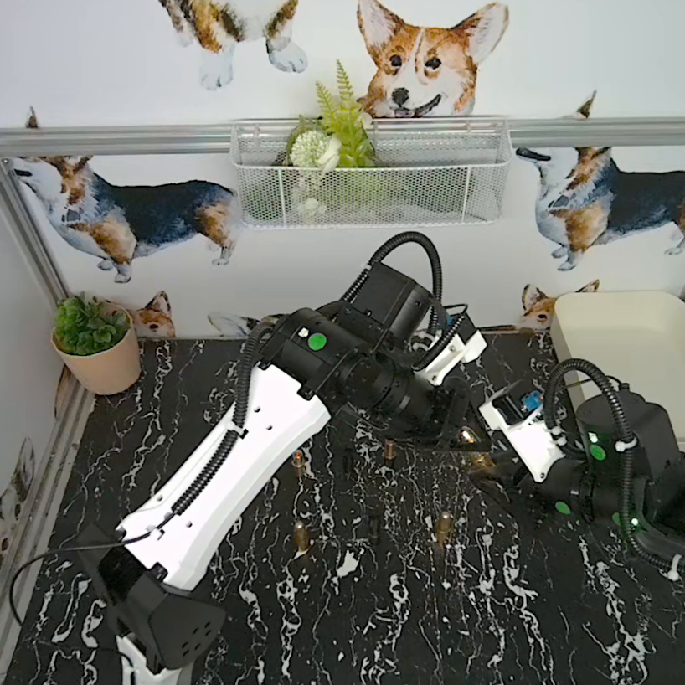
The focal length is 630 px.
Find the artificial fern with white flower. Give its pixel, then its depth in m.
(337, 136), 0.831 m
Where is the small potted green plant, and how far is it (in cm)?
(97, 340), 105.2 cm
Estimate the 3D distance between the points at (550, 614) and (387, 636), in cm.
23.5
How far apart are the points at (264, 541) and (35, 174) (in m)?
0.69
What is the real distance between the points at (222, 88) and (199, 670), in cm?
81.7
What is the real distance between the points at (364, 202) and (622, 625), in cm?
70.0
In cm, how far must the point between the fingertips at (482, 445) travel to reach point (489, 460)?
1.9
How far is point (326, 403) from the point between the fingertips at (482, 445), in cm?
24.2
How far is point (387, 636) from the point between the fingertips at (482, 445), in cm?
35.4
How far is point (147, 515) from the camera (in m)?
0.47
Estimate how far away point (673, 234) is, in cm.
111.5
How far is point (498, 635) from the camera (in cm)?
86.9
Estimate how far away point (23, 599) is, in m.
0.92
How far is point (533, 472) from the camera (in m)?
0.60
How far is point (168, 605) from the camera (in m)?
0.45
